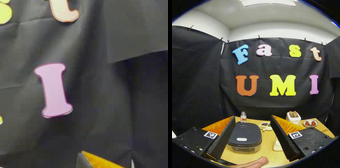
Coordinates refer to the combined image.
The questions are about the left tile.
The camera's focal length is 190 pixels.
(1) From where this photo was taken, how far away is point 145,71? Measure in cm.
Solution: 93.0 centimeters.
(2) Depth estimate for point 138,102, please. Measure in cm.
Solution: 99.1 centimeters.
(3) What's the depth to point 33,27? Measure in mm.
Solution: 920 millimeters.
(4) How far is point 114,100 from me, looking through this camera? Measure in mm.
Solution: 1021 millimeters.
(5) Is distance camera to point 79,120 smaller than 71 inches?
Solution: Yep.
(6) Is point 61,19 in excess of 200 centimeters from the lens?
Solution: Nope.
